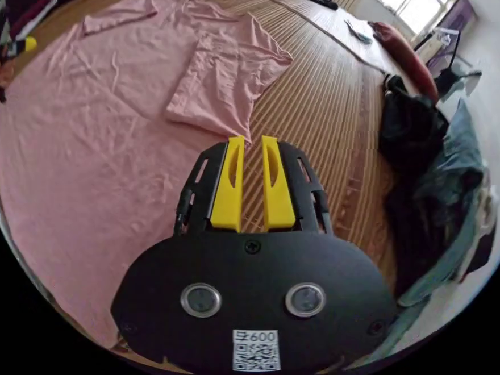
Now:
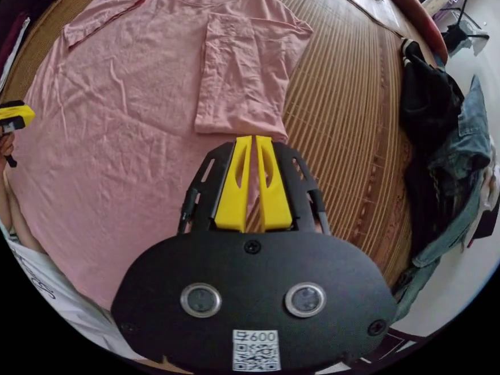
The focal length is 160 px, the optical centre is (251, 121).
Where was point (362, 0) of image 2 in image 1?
[350, 42]
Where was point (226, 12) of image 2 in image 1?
[219, 34]
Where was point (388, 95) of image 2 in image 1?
[368, 123]
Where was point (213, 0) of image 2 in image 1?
[211, 25]
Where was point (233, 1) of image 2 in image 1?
[227, 28]
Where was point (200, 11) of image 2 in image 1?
[198, 31]
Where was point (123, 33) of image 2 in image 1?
[131, 34]
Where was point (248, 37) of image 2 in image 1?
[231, 55]
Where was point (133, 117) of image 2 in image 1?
[116, 96]
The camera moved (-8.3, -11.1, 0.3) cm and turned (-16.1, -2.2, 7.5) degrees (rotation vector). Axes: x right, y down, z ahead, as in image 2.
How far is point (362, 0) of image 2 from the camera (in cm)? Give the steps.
Same point in image 1: (350, 42)
Lens distortion: too large to triangulate
Depth by eye ≈ 80.9 cm
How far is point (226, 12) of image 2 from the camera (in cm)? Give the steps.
Same point in image 1: (219, 34)
Lens distortion: too large to triangulate
Depth by eye ≈ 48.1 cm
